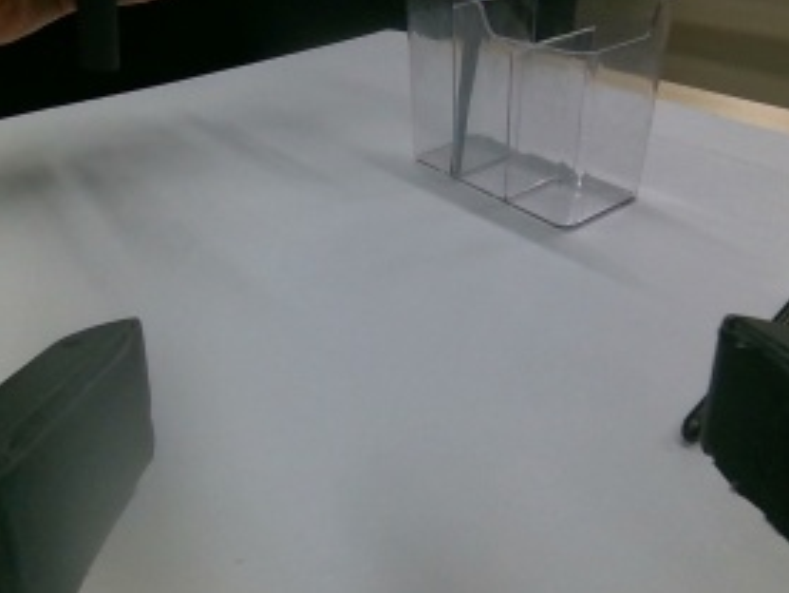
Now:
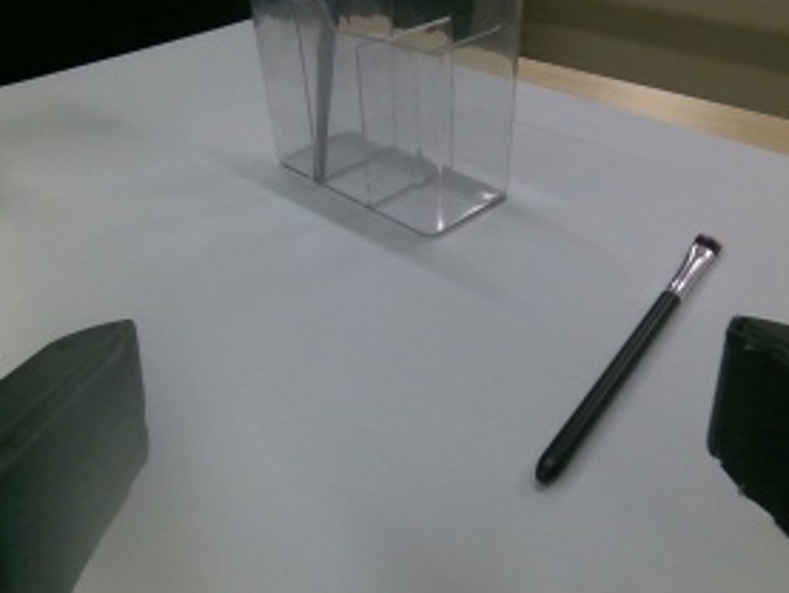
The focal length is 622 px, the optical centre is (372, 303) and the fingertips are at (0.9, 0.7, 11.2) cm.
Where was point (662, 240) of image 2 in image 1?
out of view
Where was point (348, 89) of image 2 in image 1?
[491, 93]
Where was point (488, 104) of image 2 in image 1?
[627, 109]
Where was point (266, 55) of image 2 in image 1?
[416, 59]
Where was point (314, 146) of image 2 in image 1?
[453, 143]
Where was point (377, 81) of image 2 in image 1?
[525, 82]
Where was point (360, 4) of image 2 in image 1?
[507, 14]
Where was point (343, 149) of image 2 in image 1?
[480, 148]
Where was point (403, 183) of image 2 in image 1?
[537, 181]
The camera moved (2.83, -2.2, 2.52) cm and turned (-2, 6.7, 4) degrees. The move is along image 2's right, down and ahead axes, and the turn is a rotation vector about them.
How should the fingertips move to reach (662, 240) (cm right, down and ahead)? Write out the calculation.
In image 1: out of view, so can't triangulate
Estimated depth ≈ 27.3 cm
Right of the camera = (x - centre x) · depth / focal length = (662 - 372) · 27.3 / 622 = 12.7 cm
Down from the camera = (y - centre y) · depth / focal length = (240 - 303) · 27.3 / 622 = -2.8 cm
From the fingertips = (right, down, depth) - fingertips = (12.7, -2.8, 27.3) - (0.9, 0.7, 11.2) = (11.8, -3.5, 16.1) cm
Is that point where the fingertips would close? no
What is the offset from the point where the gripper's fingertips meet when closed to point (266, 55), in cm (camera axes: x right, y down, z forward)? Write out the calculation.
In image 1: (416, 59)
Lens distortion: small
Without the rotation = (416, 59) rotated by (2, -6.7, -4) degrees = (325, 34)
Parallax in x = 325 - 266 = 59 px
Pixels from centre = 325 - 372 = -47 px
Depth = (focal length · move right - pixels from centre · move ahead) / parallax = (622 · 2.83 - (-47) · 2.52) / 59 = (1760.26 - (-118.44)) / 59 = 1878.7 / 59 = 31.8 cm
Right of the camera = (x - centre x) · depth / focal length = (266 - 372) · 31.8 / 622 = -5.4 cm
Down from the camera = (y - centre y) · depth / focal length = (55 - 303) · 31.8 / 622 = -12.7 cm
From the fingertips = (right, down, depth) - fingertips = (-5.4, -12.7, 31.8) - (0.9, 0.7, 11.2) = (-6.3, -13.4, 20.6) cm
Is that point where the fingertips would close? no
